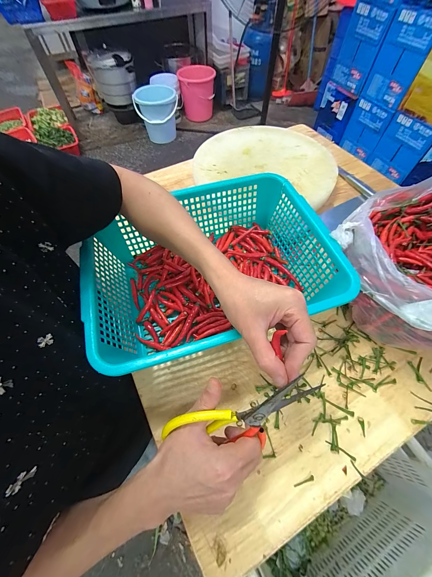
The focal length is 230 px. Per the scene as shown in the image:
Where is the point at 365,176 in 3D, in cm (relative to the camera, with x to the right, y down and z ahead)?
(41.5, -30.9, 62.6)

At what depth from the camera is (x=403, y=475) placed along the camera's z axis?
2.558 ft

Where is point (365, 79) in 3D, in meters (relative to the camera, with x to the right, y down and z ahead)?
(0.724, -1.009, 1.092)

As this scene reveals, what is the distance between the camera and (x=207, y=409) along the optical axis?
24.8 centimetres

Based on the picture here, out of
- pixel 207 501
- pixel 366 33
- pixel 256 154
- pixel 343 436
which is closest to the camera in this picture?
pixel 207 501

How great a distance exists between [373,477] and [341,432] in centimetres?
87.3

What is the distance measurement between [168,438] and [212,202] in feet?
1.312

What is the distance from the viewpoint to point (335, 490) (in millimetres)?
298

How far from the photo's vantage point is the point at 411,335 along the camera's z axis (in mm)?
334

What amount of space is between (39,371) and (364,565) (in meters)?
1.056

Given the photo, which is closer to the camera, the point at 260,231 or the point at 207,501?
the point at 207,501

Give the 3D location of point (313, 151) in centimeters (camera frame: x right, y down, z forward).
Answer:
(26.8, -37.6, 62.0)

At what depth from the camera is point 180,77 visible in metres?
2.016

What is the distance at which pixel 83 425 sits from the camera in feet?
0.966

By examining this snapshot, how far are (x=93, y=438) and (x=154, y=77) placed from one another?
9.198 ft

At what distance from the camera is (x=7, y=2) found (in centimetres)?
148.4

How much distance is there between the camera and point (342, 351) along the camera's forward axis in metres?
0.386

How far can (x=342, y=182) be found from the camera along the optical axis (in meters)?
0.608

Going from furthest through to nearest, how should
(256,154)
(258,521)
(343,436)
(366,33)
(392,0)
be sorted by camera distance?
(366,33) → (392,0) → (256,154) → (343,436) → (258,521)

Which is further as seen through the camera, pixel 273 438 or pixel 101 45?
pixel 101 45

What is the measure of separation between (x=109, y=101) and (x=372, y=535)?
3181 mm

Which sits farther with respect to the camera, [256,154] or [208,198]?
[256,154]

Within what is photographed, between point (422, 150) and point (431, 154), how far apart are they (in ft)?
0.171
